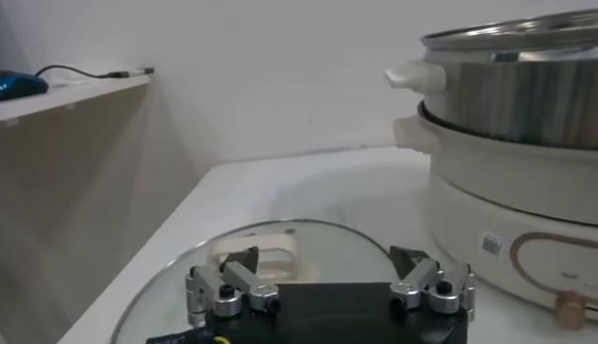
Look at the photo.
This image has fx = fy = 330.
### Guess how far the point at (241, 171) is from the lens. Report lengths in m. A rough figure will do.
About 0.67 m.

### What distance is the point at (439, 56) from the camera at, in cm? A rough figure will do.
About 28 cm.

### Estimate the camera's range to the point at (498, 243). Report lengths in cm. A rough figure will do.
About 27 cm.

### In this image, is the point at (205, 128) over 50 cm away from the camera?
Yes.

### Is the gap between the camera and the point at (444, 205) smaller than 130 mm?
No.

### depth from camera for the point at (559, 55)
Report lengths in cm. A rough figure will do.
About 19 cm.

